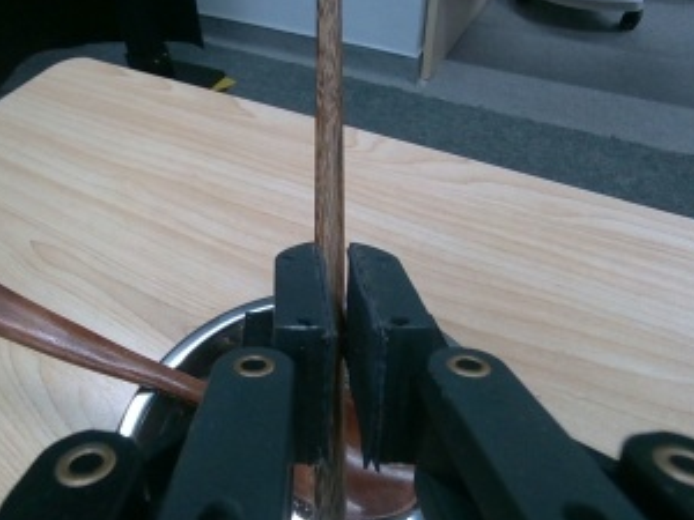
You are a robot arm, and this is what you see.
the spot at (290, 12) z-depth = 150.1 centimeters
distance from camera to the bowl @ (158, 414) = 17.3 centimeters
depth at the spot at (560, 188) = 31.2 centimeters
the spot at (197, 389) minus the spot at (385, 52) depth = -127.1 centimeters
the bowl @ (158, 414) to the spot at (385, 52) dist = 144.0 centimeters
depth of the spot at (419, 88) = 142.8 centimeters
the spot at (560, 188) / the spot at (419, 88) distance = 120.1 centimeters
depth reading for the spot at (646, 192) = 115.2 centimeters
